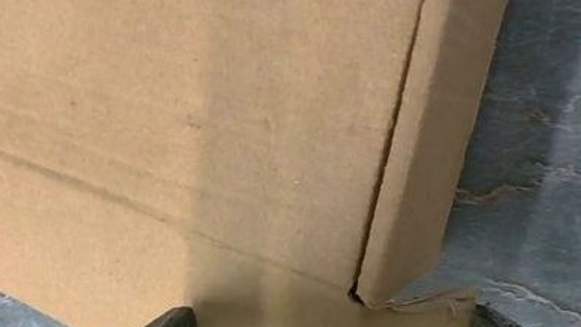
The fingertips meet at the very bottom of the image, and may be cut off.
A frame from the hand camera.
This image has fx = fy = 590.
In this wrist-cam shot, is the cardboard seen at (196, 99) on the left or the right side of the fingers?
left
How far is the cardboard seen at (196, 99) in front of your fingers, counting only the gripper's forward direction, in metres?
about 0.033 metres
